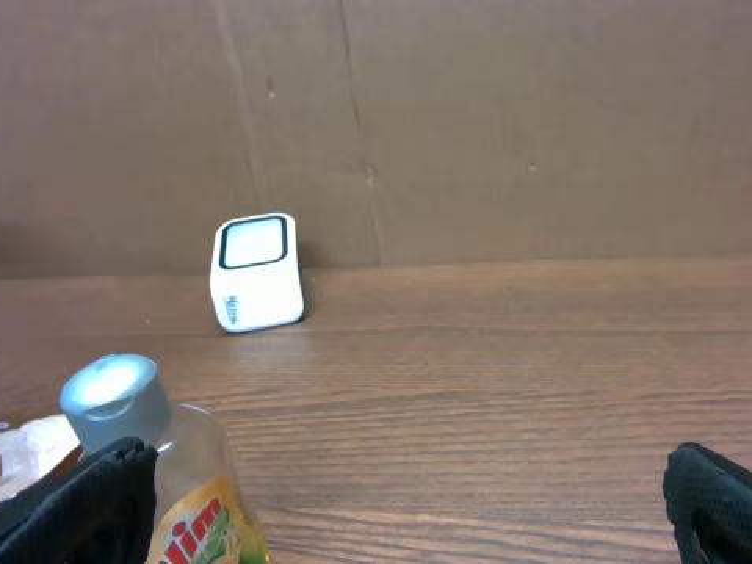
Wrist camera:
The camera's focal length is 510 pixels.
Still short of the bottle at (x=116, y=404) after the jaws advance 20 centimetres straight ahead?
No.
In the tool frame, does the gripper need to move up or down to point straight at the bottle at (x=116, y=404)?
Down.
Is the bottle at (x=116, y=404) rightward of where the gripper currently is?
No.
